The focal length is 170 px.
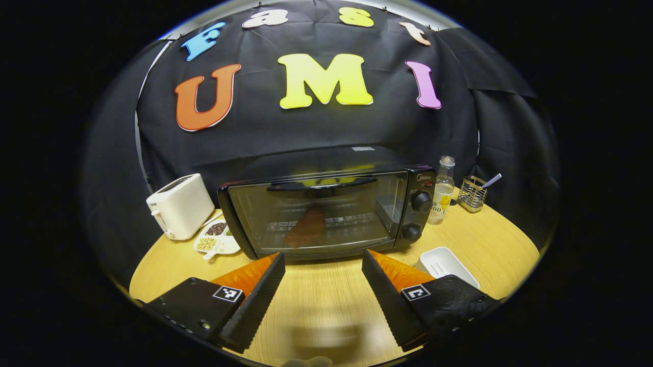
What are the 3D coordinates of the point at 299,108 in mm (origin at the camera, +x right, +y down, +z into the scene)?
(-86, -300, 484)

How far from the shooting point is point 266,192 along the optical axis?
20.1cm

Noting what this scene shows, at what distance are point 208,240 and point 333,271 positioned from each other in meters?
0.311

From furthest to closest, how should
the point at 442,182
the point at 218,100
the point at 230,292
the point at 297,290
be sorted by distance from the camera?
the point at 218,100 → the point at 442,182 → the point at 297,290 → the point at 230,292

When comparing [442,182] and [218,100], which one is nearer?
[442,182]

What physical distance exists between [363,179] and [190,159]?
618 millimetres

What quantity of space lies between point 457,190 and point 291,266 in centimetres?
62.0

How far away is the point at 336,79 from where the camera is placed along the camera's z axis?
46.4 cm

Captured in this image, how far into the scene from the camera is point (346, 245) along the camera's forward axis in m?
0.254

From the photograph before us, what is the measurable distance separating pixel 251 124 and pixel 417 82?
0.695 m

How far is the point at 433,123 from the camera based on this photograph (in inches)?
21.74

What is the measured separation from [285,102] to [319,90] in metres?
0.126

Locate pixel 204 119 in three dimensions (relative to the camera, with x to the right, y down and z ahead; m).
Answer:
(-0.434, -0.279, 0.420)

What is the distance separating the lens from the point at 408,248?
280 mm

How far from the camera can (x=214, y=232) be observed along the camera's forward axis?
339 mm

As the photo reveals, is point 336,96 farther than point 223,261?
Yes

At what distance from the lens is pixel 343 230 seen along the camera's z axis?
242 millimetres

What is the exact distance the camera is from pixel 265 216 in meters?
0.219

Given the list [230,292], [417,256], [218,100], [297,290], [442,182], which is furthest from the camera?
[218,100]

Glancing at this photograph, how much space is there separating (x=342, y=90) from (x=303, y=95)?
0.139 m

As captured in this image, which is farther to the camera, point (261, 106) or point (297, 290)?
point (261, 106)

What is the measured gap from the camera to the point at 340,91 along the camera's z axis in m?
0.482

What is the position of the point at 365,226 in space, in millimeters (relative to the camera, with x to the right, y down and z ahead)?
(63, 68, 240)
